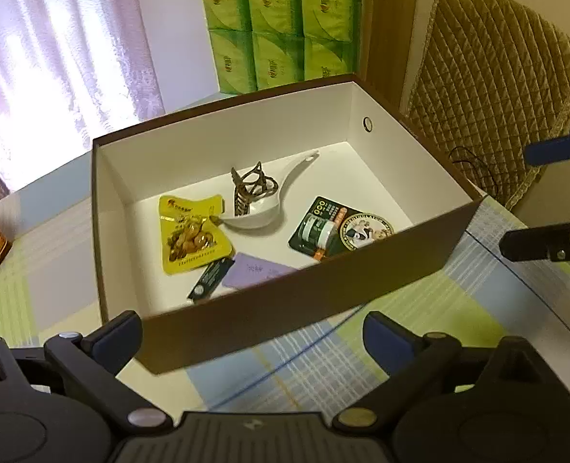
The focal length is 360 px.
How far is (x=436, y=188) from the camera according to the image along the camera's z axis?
0.368m

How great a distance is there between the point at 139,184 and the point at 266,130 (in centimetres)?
18.3

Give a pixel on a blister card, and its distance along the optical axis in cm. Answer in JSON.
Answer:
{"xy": [319, 224], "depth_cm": 39.9}

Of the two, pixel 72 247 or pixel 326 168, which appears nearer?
pixel 72 247

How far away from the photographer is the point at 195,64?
3.279ft

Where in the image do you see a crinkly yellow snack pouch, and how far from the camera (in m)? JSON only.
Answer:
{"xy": [192, 233], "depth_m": 0.404}

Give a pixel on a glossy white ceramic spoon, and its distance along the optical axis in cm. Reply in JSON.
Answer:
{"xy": [260, 209], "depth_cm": 42.5}

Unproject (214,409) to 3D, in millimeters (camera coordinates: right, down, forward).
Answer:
(-63, 168, 304)

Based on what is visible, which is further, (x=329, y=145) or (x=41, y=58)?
(x=41, y=58)

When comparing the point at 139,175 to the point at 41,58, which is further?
the point at 41,58

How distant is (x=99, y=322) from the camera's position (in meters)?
0.352

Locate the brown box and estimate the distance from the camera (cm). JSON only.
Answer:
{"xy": [307, 306], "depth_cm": 31.5}

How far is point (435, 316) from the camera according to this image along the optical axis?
1.187 feet

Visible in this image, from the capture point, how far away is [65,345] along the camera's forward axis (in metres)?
0.080

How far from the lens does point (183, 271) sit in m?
0.392

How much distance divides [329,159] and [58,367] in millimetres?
477

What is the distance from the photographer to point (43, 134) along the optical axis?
116.6 centimetres

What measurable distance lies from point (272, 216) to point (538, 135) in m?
0.706

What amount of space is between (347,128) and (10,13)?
1.211 m

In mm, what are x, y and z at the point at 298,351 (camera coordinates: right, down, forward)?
(15, 119, 342)

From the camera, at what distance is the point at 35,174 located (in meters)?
1.227
